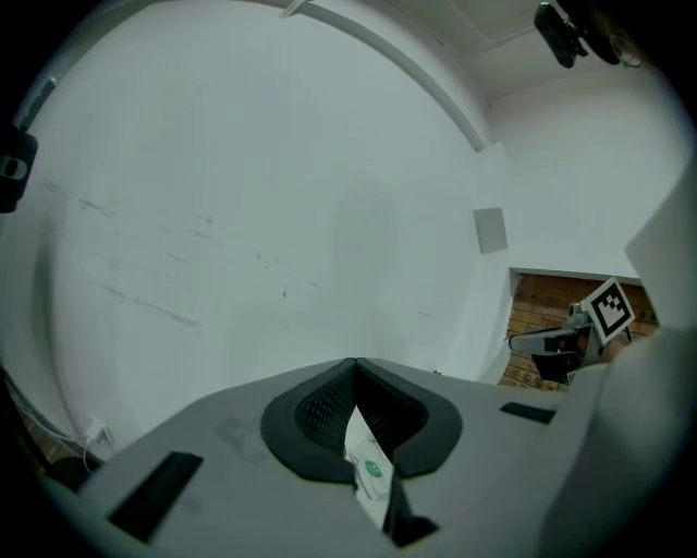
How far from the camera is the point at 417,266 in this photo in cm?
50.3

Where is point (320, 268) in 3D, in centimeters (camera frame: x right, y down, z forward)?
(-6.6, -2.4, 35.7)

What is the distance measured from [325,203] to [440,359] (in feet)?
2.442

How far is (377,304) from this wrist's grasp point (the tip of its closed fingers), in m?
0.336

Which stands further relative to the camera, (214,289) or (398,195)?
(398,195)

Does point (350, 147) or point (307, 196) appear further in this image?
point (350, 147)

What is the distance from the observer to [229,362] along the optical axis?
0.897ft

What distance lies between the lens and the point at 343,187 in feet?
1.190

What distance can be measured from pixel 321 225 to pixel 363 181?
0.545ft

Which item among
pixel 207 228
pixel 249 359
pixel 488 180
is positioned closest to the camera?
pixel 207 228

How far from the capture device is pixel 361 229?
39.7 cm

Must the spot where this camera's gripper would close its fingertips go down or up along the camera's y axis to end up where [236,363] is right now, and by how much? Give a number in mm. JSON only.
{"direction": "down", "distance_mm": 122}

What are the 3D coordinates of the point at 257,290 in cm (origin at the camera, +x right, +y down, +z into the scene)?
(-18.3, 2.2, 29.8)

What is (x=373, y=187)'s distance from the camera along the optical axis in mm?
400

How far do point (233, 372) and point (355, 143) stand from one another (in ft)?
2.035

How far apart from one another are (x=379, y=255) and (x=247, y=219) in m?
0.318

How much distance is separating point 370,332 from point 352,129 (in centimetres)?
56.1

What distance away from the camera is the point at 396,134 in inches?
16.63

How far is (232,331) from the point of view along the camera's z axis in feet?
0.909

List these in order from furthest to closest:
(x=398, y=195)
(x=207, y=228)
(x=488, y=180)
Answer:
(x=488, y=180) > (x=398, y=195) > (x=207, y=228)

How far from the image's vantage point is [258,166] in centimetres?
27.0

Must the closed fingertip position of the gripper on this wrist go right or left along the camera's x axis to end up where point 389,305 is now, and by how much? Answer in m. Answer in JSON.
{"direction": "right", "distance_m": 0.103}

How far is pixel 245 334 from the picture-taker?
0.290 metres

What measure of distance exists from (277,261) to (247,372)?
24.8 centimetres

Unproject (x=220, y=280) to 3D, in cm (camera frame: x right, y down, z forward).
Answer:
(-24.5, 0.2, 26.3)

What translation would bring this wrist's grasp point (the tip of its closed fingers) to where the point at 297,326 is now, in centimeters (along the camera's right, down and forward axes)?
(-12.3, 4.9, 23.2)

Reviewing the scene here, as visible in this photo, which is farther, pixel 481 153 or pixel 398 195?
pixel 481 153
